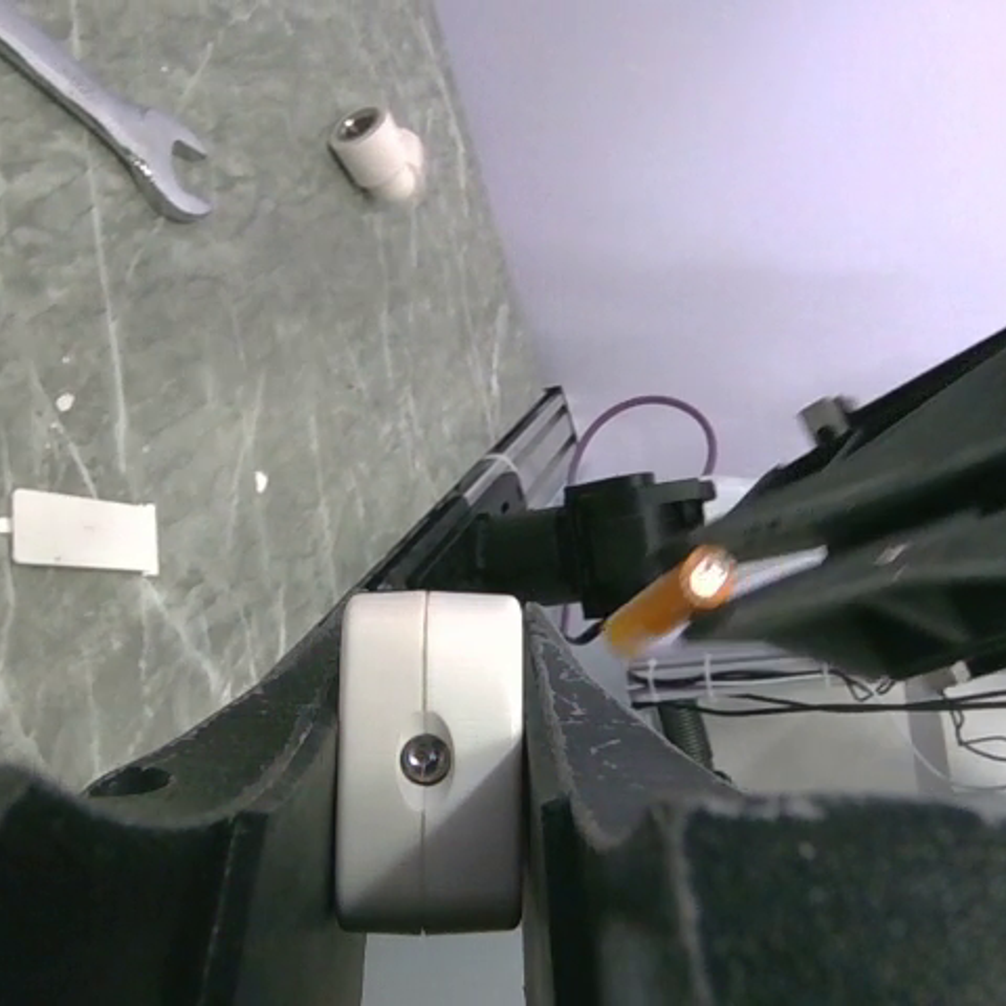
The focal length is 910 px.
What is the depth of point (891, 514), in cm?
17.7
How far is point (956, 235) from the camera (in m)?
0.68
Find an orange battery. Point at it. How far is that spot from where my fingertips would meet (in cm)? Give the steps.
Where the fingertips would meet: pixel (455, 615), depth ≈ 14.9 cm
Orange battery: pixel (694, 587), depth ≈ 16.7 cm
Forward = object depth - fingertip depth = 16.7 - 14.9 = 1.8 cm
Right of the fingertips ≈ 4.3 cm
Down from the fingertips ≈ -0.3 cm
Straight-line distance = √(forward² + right² + down²) = √(1.8² + 4.3² + (-0.3)²) = 4.7 cm
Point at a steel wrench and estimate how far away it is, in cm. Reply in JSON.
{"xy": [139, 130], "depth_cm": 35.5}
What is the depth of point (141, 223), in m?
0.36
